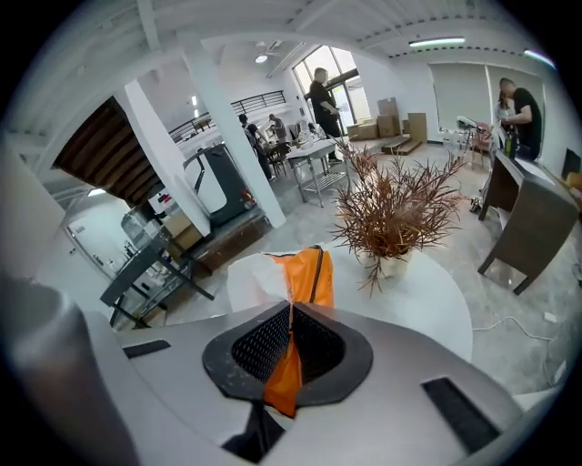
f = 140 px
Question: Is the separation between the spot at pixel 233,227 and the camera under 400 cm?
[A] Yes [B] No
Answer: A

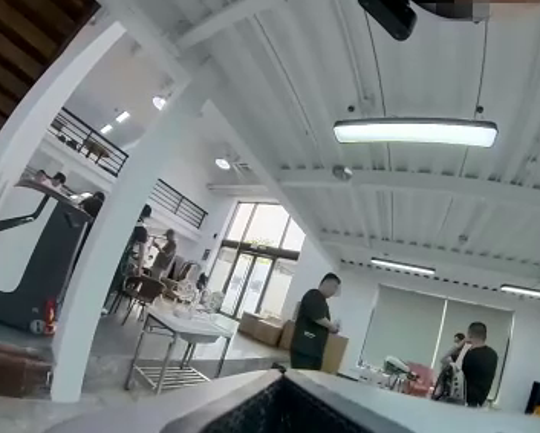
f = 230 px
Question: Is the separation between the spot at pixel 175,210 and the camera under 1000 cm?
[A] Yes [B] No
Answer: A

